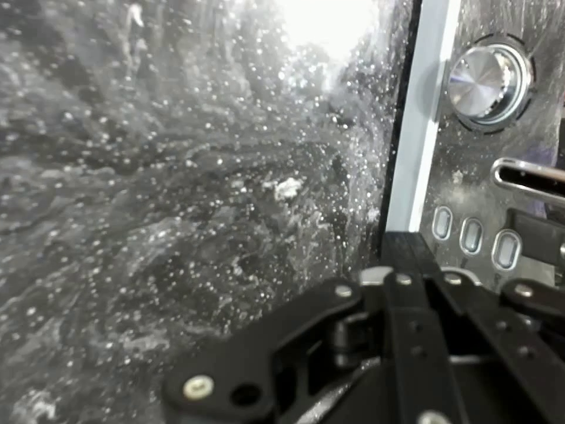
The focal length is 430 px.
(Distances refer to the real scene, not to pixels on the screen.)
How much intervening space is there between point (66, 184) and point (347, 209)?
12.7 centimetres

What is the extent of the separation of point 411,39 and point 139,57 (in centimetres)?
12.6

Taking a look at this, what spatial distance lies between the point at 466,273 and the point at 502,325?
0.034 m

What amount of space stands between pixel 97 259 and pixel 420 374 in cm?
13.8

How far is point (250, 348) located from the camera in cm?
9.7

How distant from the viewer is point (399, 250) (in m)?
0.146

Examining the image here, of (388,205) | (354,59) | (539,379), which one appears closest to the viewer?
(539,379)

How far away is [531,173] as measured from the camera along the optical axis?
15.3 centimetres

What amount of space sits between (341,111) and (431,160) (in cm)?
4.8

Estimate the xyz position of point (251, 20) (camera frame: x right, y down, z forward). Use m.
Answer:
(-0.012, -0.074, 0.170)

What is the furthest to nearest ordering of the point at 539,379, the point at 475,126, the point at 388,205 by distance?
the point at 388,205
the point at 475,126
the point at 539,379

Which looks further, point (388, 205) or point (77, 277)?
point (388, 205)

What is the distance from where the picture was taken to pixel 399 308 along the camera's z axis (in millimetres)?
103

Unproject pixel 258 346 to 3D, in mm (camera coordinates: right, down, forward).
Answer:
(-5, 30, 98)

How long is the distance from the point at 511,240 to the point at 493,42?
0.079m

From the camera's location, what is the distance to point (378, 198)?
0.758 ft

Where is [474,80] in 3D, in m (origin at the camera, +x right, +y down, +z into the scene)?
(0.075, -0.051, 0.162)

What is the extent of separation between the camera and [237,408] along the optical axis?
8.8cm

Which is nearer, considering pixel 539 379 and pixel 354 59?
pixel 539 379

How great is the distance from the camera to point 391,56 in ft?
0.669

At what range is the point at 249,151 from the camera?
188mm

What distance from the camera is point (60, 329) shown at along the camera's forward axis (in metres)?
0.178

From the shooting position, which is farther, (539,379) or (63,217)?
(63,217)
